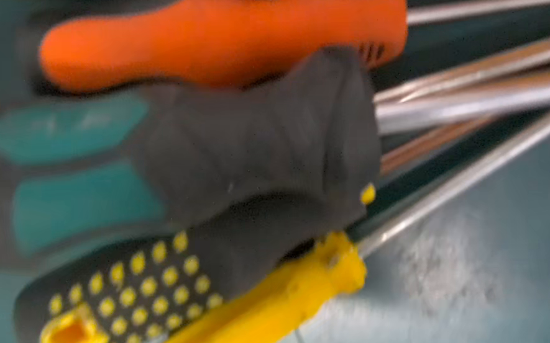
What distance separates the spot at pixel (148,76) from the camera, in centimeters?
Its depth is about 8.8 cm.

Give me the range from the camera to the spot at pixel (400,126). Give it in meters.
0.101 m from the camera.

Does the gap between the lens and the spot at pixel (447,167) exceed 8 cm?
Yes.

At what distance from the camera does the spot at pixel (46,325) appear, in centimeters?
I'd say 9.7 cm.

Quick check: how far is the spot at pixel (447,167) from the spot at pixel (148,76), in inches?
Roughly 3.3 in in a straight line.

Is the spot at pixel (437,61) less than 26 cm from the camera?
Yes.

